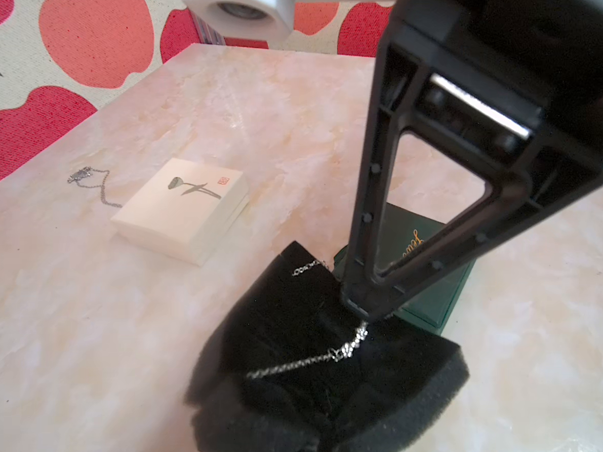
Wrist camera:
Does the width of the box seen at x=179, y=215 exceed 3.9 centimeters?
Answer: Yes.
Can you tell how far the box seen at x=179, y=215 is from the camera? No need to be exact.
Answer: 30 centimeters.
